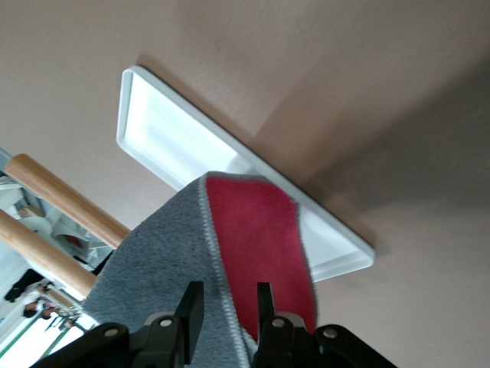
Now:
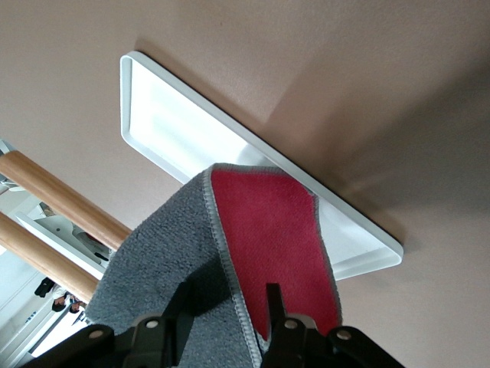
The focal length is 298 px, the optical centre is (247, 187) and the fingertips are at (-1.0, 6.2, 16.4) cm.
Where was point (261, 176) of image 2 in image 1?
[248, 184]
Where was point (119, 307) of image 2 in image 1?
[116, 300]
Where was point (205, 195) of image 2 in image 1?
[200, 201]
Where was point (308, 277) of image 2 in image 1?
[289, 277]
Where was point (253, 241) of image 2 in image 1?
[241, 242]
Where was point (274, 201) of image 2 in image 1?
[260, 207]
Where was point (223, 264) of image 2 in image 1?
[214, 263]
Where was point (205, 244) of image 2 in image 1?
[198, 244]
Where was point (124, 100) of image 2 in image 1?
[122, 109]
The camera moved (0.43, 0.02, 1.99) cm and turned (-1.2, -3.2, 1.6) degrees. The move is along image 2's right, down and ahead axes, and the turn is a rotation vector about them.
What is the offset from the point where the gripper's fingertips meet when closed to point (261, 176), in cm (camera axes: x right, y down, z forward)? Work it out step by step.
Match in image 1: (248, 184)
Lens distortion: small
Without the rotation = (248, 184) rotated by (1.2, 3.2, -1.6) degrees = (264, 177)
Shift in x = 264 - 261 = 3 px, too small to triangulate
Depth ≈ 19.4 cm
Right of the camera = (x - centre x) · depth / focal length = (261 - 247) · 19.4 / 298 = 0.9 cm
Down from the camera = (y - centre y) · depth / focal length = (176 - 187) · 19.4 / 298 = -0.7 cm
From the fingertips = (right, down, depth) - fingertips = (0.9, -0.7, 19.4) - (-1.0, 6.2, 16.4) = (1.9, -6.9, 3.0) cm
Between the fingers? no
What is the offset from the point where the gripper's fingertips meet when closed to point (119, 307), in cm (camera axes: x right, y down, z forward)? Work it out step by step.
Match in image 1: (116, 300)
Lens distortion: small
Without the rotation = (116, 300) rotated by (1.2, 3.2, -1.6) degrees = (139, 294)
Shift in x = 139 - 119 = 20 px
Pixels from centre = 139 - 247 = -108 px
Depth = (focal length · move right - pixels from centre · move ahead) / shift = (298 · 0.43 - (-108) · 1.99) / 20 = (128.14 - (-214.92)) / 20 = 343.06 / 20 = 17.2 cm
Right of the camera = (x - centre x) · depth / focal length = (119 - 247) · 17.2 / 298 = -7.4 cm
Down from the camera = (y - centre y) · depth / focal length = (307 - 187) · 17.2 / 298 = 6.9 cm
From the fingertips = (right, down, depth) - fingertips = (-7.4, 6.9, 17.2) - (-1.0, 6.2, 16.4) = (-6.4, 0.7, 0.8) cm
Between the fingers? no
